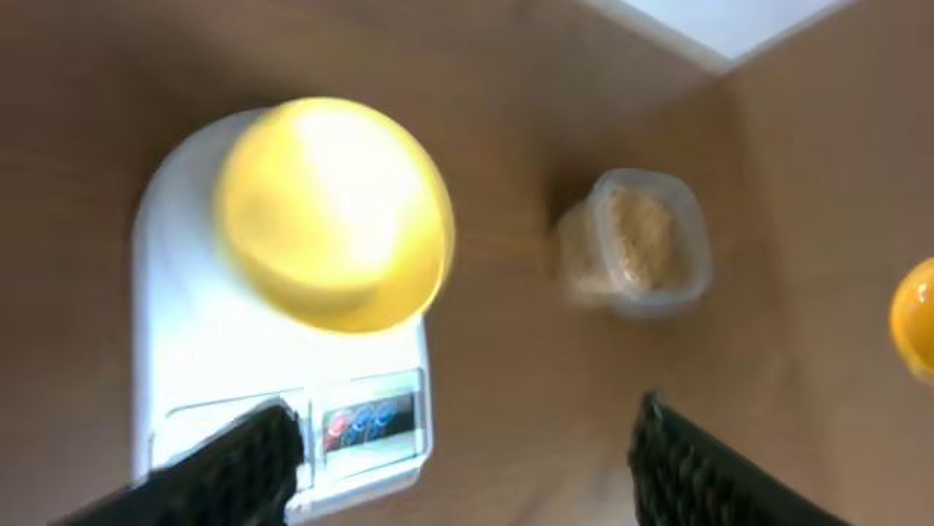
The gap between the jaw tips and the white scale at pixel (191, 364) is about 0.187 m.
The lateral move that lines the hand up with the pale yellow bowl at pixel (334, 212) is 0.077 m to the left.
